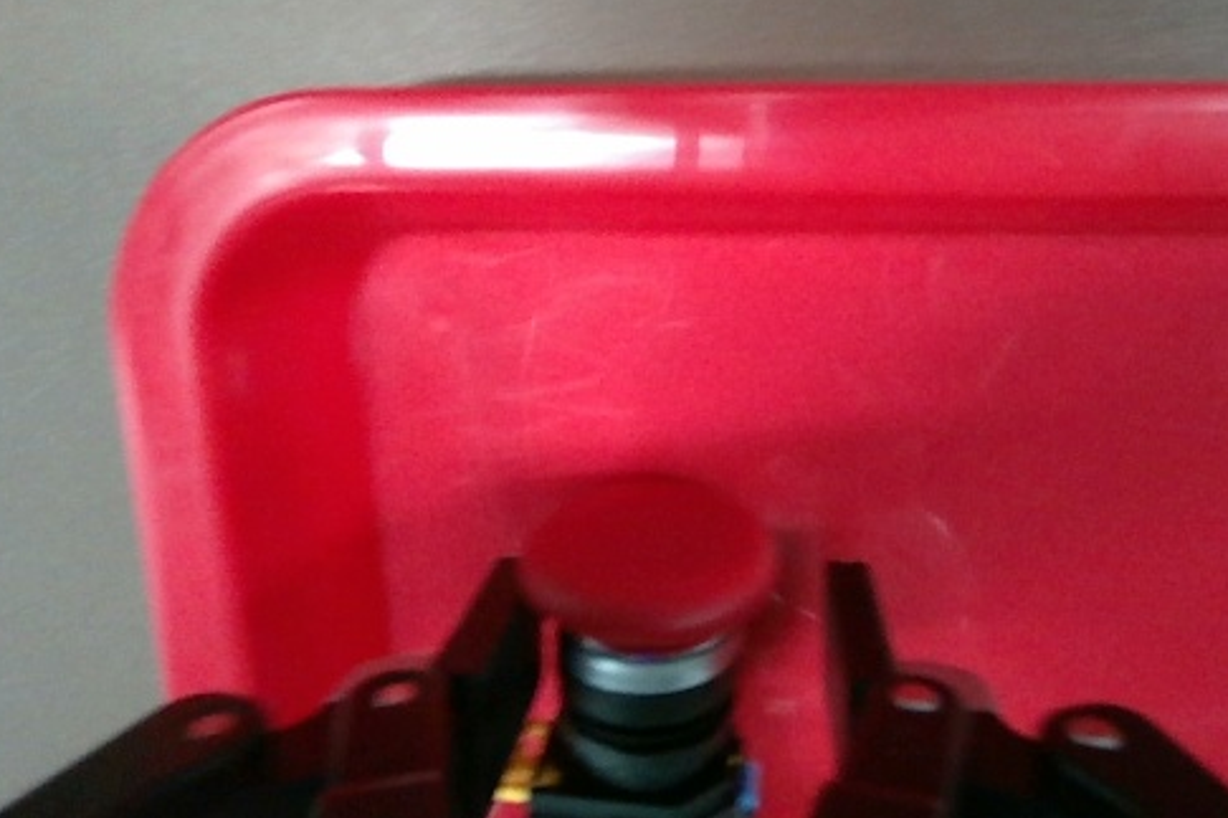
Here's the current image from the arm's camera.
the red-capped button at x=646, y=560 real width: 4cm
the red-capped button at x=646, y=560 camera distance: 14cm
